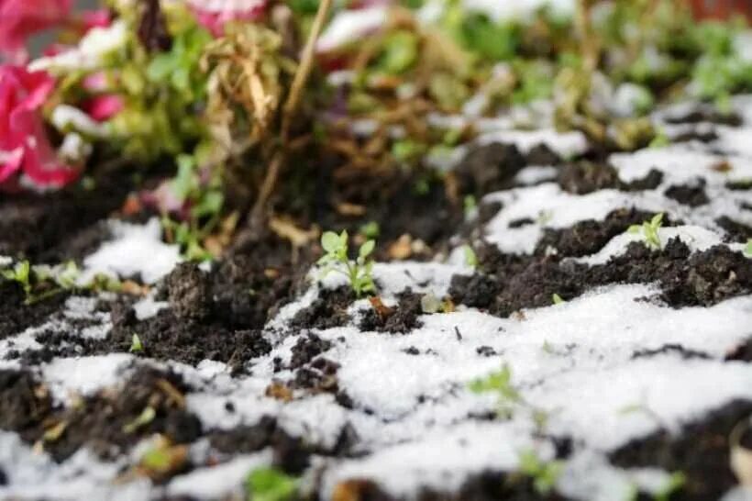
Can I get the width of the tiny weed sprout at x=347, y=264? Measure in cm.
~2.3 centimetres

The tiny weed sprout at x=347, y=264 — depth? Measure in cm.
~50.0 centimetres

